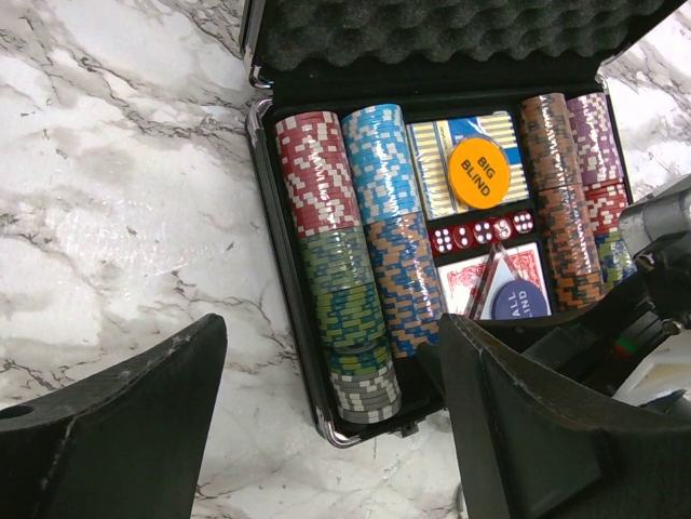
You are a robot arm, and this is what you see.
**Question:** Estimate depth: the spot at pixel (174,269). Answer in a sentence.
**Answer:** The spot at pixel (174,269) has a depth from the camera of 10.8 inches.

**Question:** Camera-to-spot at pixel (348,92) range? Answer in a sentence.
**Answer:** The distance between the lens and the spot at pixel (348,92) is 11.0 inches.

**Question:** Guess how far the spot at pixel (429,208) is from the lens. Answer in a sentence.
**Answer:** The camera is separated from the spot at pixel (429,208) by 12.2 inches.

